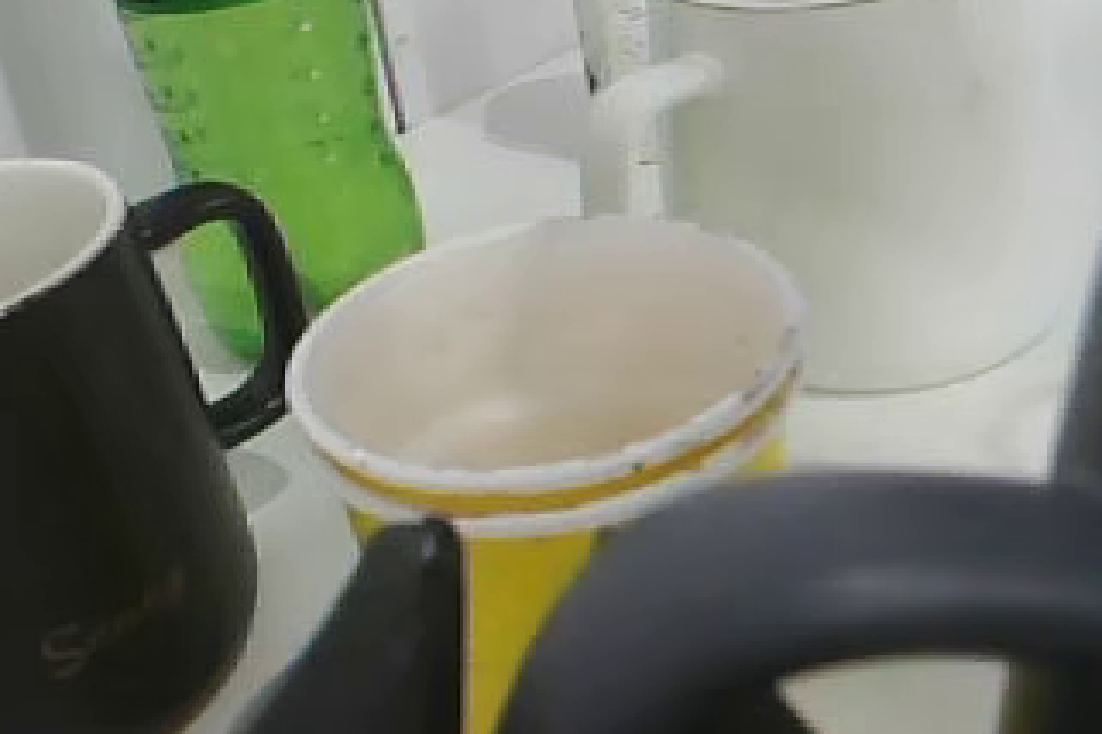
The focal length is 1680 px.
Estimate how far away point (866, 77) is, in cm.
33.8
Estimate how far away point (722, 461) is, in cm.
20.8
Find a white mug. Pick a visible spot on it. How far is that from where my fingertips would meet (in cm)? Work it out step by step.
Where the fingertips would meet: pixel (515, 636), depth ≈ 12.0 cm
White mug: pixel (842, 87), depth ≈ 33.9 cm
Forward = object depth − fingertip depth = 33.9 − 12.0 = 21.9 cm
Right of the fingertips ≈ 7.0 cm
Down from the fingertips ≈ -5.3 cm
Straight-line distance = √(forward² + right² + down²) = √(21.9² + 7.0² + (-5.3)²) = 23.6 cm
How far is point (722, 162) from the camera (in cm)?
35.5
